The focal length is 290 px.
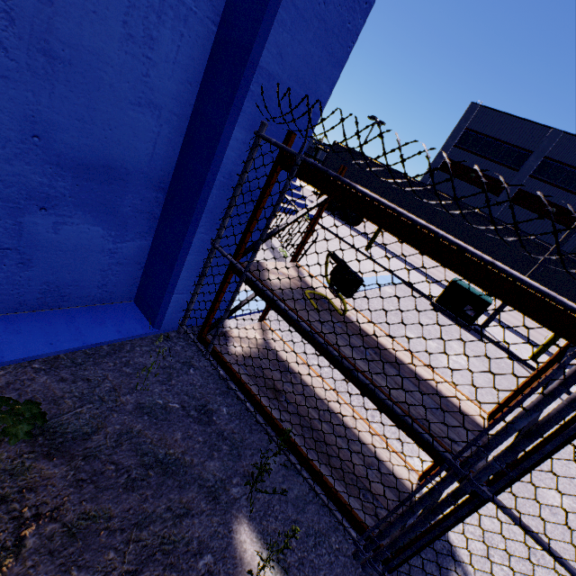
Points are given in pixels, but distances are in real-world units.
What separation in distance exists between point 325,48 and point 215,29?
2.83 ft

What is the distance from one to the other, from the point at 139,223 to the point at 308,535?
113 inches

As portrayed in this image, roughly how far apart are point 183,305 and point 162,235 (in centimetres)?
74

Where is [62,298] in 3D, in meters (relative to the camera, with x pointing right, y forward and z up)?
(-2.02, 2.58, -0.09)

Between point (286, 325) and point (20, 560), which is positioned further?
point (286, 325)

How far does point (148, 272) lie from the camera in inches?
116

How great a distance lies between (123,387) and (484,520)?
3.73 metres

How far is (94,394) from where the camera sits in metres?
2.18

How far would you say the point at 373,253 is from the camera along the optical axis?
1295 centimetres

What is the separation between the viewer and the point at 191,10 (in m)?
1.99

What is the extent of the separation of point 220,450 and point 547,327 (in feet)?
7.43

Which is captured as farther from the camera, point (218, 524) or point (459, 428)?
point (459, 428)

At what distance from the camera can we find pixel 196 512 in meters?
1.86

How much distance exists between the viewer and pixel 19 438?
65.6 inches

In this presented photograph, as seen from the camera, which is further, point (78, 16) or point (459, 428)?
point (459, 428)

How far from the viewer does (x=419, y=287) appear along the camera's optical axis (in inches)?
440

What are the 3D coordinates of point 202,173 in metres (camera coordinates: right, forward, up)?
(-0.71, 2.37, 0.95)

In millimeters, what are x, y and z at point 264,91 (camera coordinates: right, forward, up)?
(-181, 2184, 1491)

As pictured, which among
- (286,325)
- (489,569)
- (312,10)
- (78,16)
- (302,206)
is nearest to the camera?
(78,16)

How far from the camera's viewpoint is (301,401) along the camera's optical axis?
9.88 ft

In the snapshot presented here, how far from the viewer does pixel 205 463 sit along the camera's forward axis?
2.13 meters

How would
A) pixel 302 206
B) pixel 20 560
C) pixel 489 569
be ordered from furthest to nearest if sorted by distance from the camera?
pixel 302 206 > pixel 489 569 > pixel 20 560

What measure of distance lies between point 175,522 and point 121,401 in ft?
3.08
